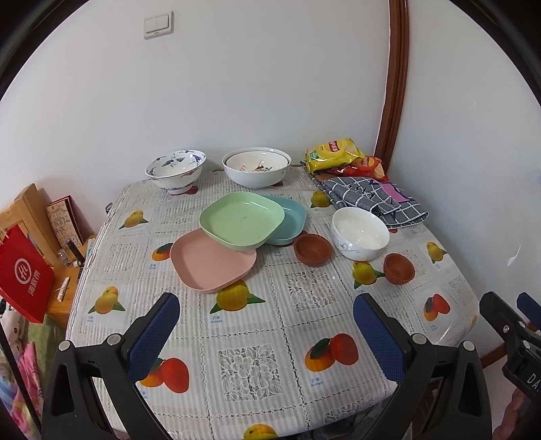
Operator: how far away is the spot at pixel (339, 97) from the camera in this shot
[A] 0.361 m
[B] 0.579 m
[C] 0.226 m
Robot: [B] 0.579 m
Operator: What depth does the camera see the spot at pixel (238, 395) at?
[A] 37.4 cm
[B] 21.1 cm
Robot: [B] 21.1 cm
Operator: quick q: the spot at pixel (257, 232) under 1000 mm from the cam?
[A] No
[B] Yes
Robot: [B] Yes
